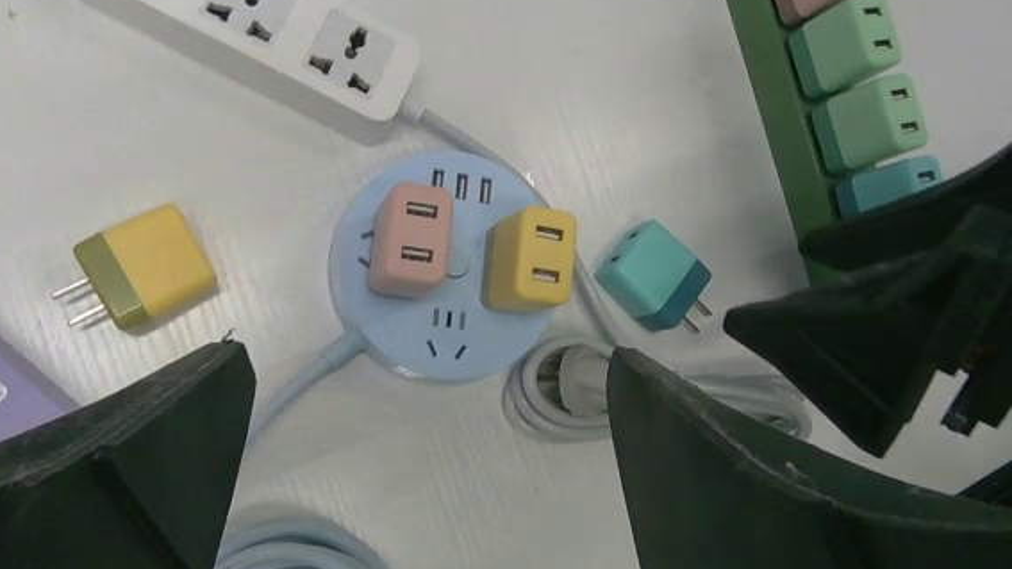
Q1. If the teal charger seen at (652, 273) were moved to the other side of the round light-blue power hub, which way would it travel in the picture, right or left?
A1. left

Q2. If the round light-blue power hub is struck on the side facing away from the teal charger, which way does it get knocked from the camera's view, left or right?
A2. right

